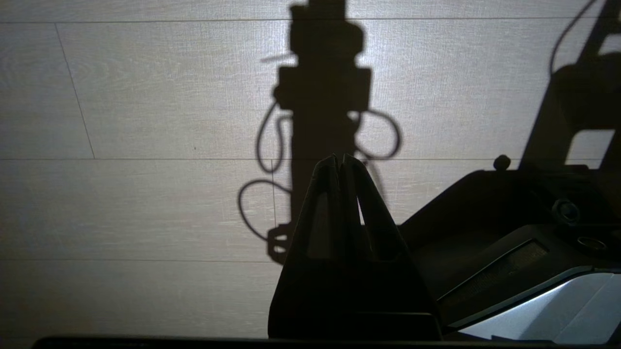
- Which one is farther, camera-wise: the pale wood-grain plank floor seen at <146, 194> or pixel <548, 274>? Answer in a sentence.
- Of the two, the pale wood-grain plank floor seen at <146, 194> and pixel <548, 274>, the farther is the pale wood-grain plank floor seen at <146, 194>.
